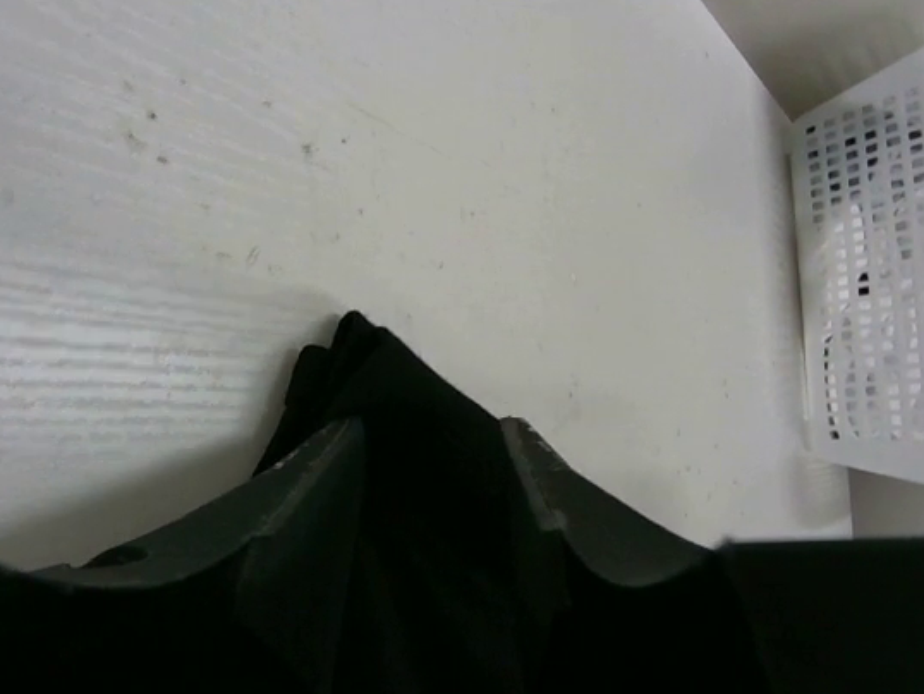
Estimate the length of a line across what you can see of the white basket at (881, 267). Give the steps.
Actual size ≈ 29.1 cm
Edge pixels: (865, 82), (897, 475)
Apparent size = sqrt((897 - 865)^2 + (475 - 82)^2) = 394 px
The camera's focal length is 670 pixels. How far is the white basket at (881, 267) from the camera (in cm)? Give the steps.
Distance from the camera = focal length * actual size / apparent size = 670 * 29.1 / 394 = 49.5 cm
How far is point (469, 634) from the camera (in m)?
0.182
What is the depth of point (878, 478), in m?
0.654
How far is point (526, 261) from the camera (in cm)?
23.6
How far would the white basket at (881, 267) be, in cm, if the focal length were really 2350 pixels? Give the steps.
Distance from the camera = focal length * actual size / apparent size = 2350 * 29.1 / 394 = 173.6 cm
